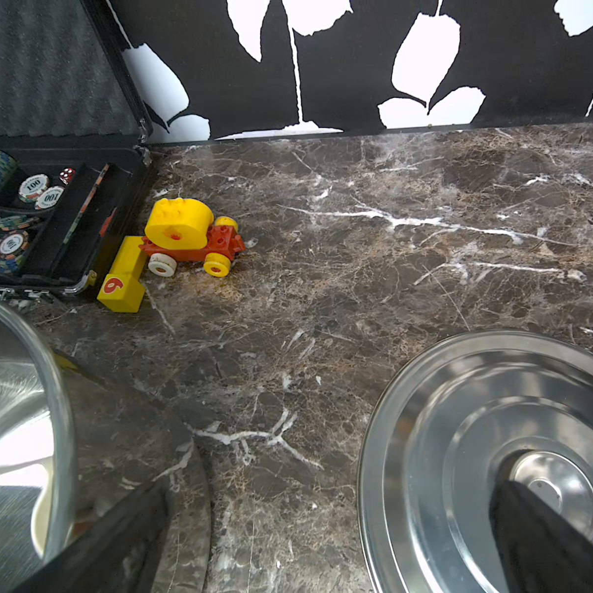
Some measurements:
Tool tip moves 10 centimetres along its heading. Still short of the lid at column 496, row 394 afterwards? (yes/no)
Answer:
yes
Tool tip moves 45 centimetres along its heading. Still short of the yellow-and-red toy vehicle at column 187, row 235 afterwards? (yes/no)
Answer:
no
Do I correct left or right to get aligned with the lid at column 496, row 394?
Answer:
right
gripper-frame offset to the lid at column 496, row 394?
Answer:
14.5 centimetres to the right / 10.3 centimetres down / 16.2 centimetres forward
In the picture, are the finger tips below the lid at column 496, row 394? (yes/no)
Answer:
yes
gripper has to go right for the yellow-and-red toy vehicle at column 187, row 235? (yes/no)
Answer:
no
